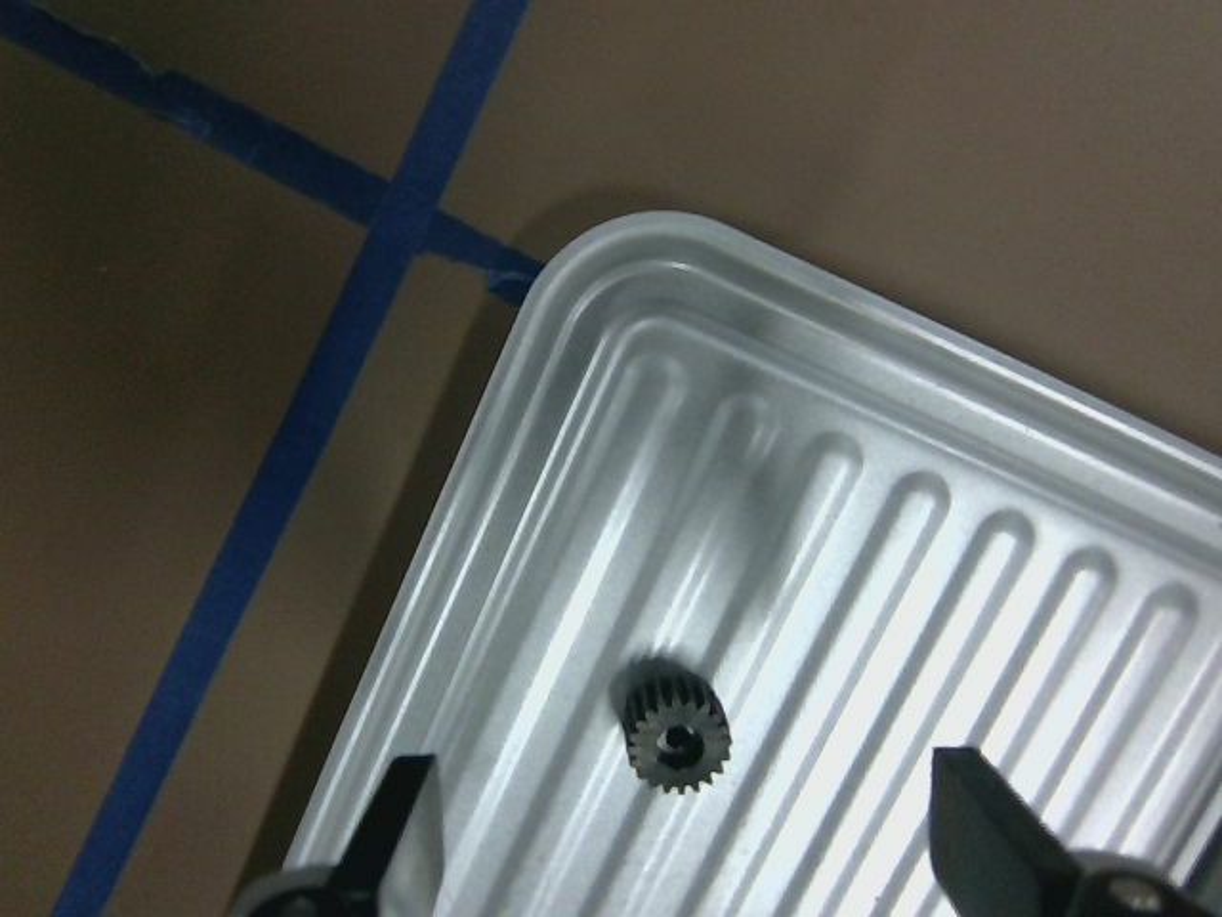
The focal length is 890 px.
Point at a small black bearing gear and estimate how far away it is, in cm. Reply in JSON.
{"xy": [676, 726], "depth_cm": 18.0}
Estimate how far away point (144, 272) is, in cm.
17.5
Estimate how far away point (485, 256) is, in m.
0.177
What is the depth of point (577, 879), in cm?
19.6
